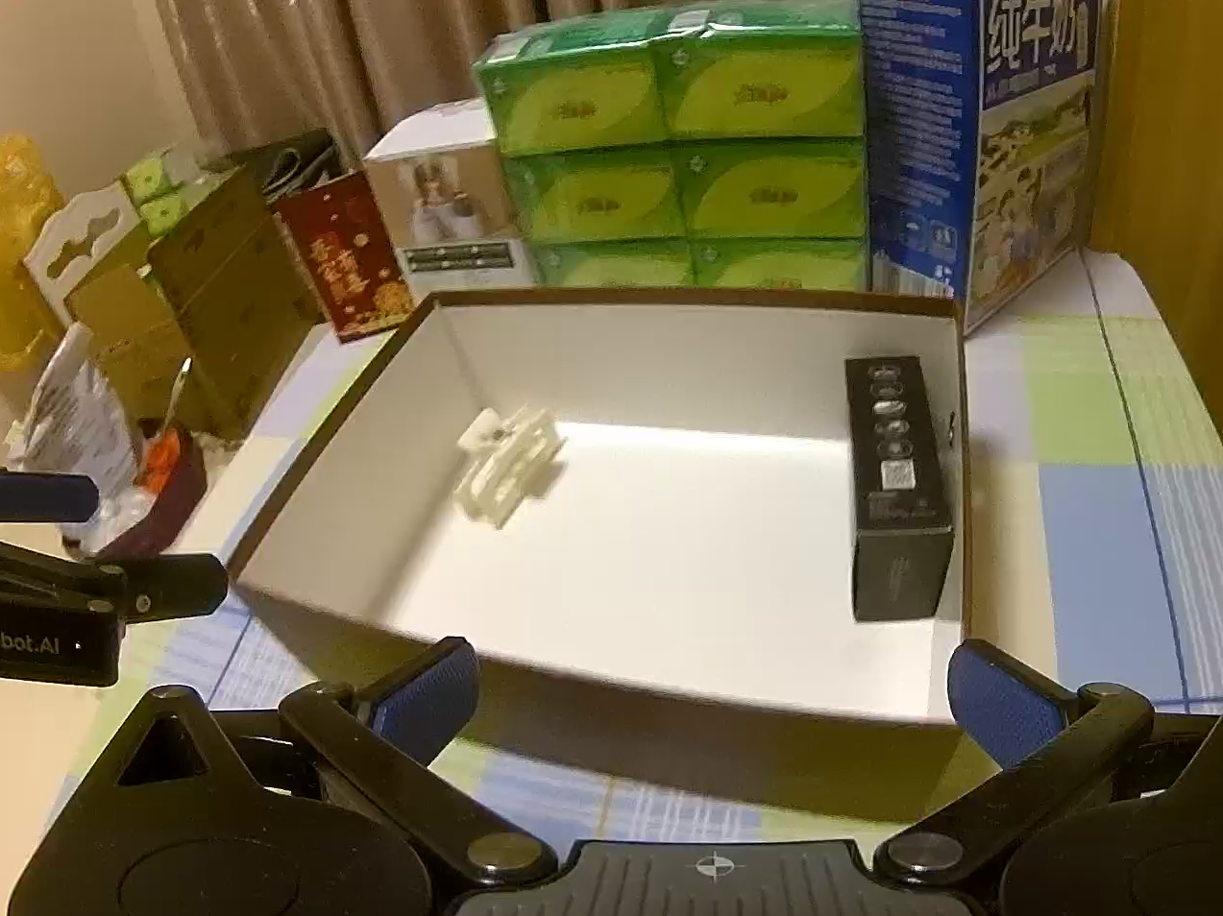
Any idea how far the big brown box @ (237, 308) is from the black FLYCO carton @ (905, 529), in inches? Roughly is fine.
50 inches.
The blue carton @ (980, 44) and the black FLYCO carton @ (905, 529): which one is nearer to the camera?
The black FLYCO carton.
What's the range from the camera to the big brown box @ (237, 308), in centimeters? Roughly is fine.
109 centimeters.
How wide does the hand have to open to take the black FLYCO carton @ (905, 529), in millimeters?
43 millimeters.
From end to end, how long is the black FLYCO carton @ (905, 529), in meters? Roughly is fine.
0.14 meters.
